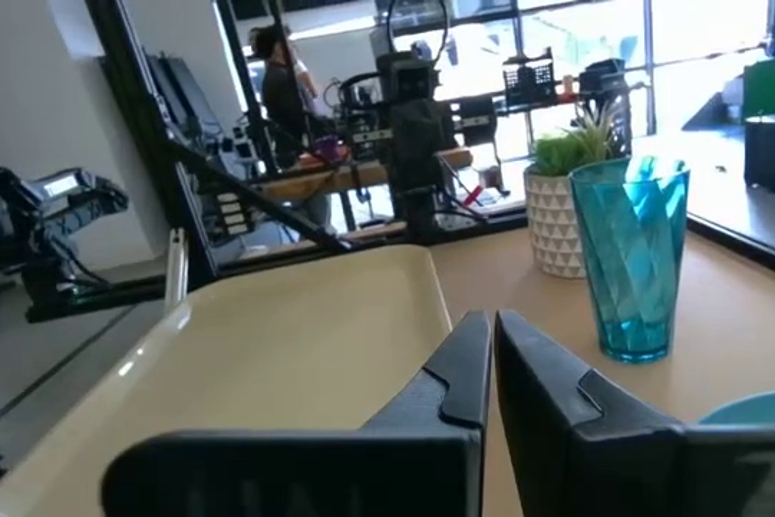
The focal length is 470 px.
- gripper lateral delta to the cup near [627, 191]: 10.7 cm to the right
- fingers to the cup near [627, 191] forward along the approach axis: 21.9 cm
